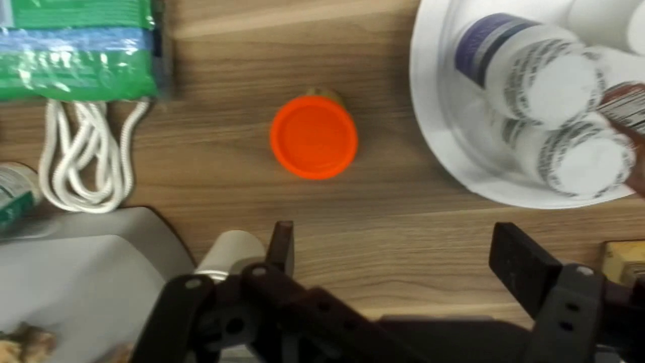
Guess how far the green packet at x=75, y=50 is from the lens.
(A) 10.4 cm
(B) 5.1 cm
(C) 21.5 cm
C
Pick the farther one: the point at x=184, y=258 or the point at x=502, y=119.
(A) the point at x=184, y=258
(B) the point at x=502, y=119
A
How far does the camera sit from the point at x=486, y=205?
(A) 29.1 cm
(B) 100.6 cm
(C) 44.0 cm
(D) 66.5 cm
A
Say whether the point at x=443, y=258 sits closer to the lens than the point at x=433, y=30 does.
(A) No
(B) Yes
A
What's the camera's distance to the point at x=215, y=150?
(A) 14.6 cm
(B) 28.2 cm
B
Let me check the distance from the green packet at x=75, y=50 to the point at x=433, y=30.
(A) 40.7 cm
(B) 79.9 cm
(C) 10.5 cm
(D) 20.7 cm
D
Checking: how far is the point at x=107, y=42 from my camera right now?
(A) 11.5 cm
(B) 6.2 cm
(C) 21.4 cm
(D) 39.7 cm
C
